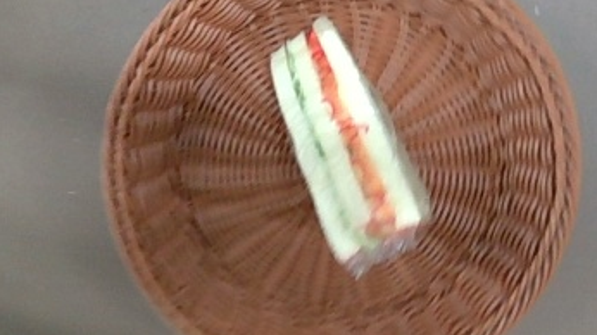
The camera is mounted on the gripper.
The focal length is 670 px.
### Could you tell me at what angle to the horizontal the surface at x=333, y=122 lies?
around 46 deg

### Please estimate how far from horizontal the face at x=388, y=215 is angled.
around 28 deg

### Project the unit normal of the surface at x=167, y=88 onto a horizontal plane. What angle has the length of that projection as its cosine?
around 28 deg

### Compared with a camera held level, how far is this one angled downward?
around 76 deg

